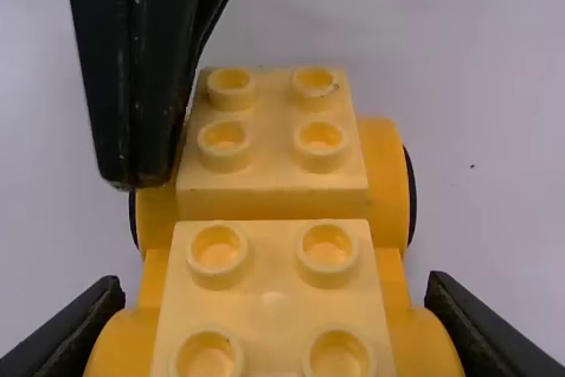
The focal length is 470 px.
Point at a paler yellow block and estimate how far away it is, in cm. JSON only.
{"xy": [273, 321], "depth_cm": 6.5}
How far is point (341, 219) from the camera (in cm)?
7.6
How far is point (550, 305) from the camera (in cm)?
10.8
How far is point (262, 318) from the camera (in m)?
0.066
